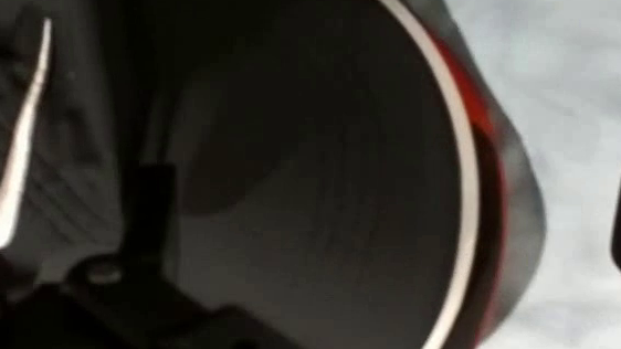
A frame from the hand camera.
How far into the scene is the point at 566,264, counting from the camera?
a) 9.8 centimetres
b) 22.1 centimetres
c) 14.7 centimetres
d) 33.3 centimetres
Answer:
b
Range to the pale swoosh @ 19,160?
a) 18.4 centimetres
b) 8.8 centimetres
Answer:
a
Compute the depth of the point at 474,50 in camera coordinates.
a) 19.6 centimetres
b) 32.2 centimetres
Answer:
a
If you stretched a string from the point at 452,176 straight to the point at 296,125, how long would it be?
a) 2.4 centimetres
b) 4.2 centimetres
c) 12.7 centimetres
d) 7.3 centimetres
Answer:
b
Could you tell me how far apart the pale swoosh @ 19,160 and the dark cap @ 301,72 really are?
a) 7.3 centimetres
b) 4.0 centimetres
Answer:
a
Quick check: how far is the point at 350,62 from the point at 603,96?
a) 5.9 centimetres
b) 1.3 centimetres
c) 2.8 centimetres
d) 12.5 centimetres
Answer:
a
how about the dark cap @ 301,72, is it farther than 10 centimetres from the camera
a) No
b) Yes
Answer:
b
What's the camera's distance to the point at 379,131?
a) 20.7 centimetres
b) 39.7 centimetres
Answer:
a
